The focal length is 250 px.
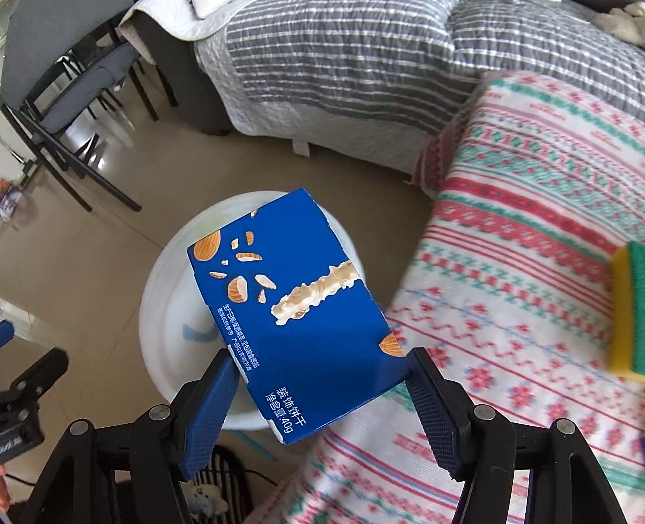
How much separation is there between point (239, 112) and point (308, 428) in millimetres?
686

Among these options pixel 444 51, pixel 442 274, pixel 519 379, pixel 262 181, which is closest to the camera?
pixel 519 379

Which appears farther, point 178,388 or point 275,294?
point 178,388

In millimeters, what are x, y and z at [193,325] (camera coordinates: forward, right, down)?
(259, -128, 53)

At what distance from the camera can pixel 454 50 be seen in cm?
25.9

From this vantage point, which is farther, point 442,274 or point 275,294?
point 442,274

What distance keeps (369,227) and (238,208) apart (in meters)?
0.353

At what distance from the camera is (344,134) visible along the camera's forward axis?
0.509m

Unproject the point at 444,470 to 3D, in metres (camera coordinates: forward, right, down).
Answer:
(0.114, 0.061, 0.102)

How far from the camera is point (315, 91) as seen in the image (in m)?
0.445

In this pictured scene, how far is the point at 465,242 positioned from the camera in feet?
0.547

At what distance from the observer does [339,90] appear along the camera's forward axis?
413 mm

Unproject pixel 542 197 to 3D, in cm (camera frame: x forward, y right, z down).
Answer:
(16.2, 15.7, -5.3)

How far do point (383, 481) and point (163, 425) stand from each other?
0.374 ft

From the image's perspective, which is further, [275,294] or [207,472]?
[207,472]

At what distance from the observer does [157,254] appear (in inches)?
25.11

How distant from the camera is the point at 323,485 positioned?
4.93 inches

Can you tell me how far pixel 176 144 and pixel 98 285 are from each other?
1.791ft

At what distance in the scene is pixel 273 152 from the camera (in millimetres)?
702

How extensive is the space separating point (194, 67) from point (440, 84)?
1.868 ft

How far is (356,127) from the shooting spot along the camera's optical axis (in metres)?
0.476

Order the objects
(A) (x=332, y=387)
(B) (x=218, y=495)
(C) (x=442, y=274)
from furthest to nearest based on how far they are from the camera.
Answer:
(B) (x=218, y=495)
(C) (x=442, y=274)
(A) (x=332, y=387)

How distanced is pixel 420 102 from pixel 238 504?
685mm
